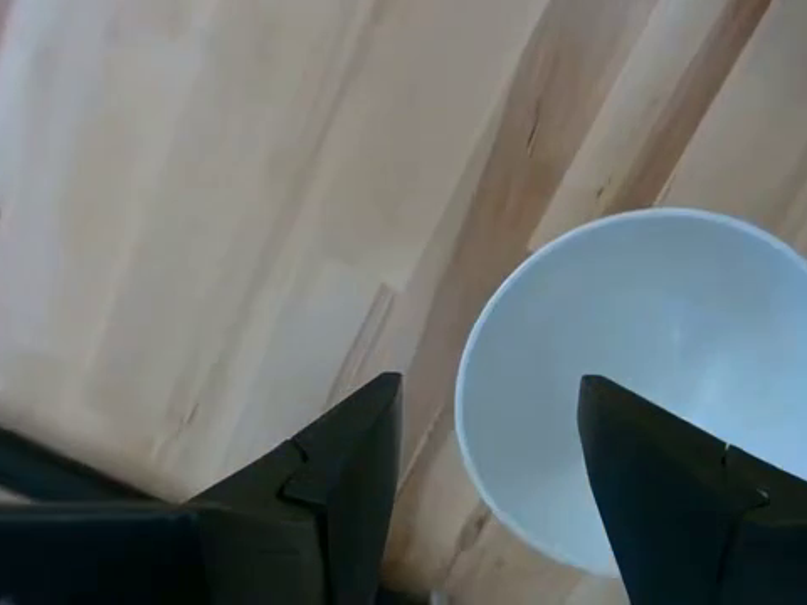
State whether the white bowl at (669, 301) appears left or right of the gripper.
Right.

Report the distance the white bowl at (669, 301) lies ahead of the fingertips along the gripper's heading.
14.1 centimeters.

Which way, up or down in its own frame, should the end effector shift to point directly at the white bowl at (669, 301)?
Down.

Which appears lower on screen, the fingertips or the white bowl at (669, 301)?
The fingertips.

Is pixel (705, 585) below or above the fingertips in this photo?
Below.

